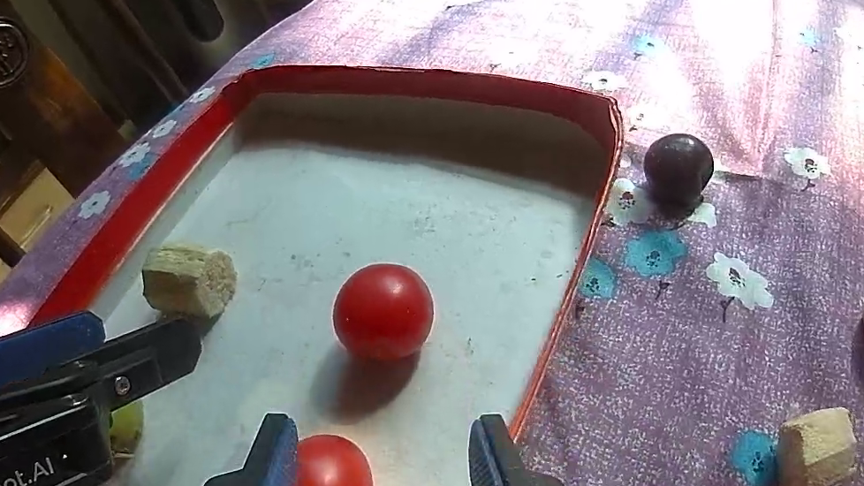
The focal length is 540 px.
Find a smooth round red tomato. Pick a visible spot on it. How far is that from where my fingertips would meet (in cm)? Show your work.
Where the fingertips would meet: pixel (381, 438), depth ≈ 12.9 cm
Smooth round red tomato: pixel (383, 311), depth ≈ 16.5 cm
Ahead = object depth - fingertip depth = 16.5 - 12.9 = 3.6 cm
Right of the fingertips ≈ 0.1 cm
Down from the fingertips ≈ -3.0 cm
Total distance = √(ahead² + right² + down²) = √(3.6² + 0.1² + (-3.0)²) = 4.7 cm
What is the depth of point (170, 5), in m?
1.610
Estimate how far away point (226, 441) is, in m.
0.184
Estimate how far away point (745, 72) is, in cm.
21.5
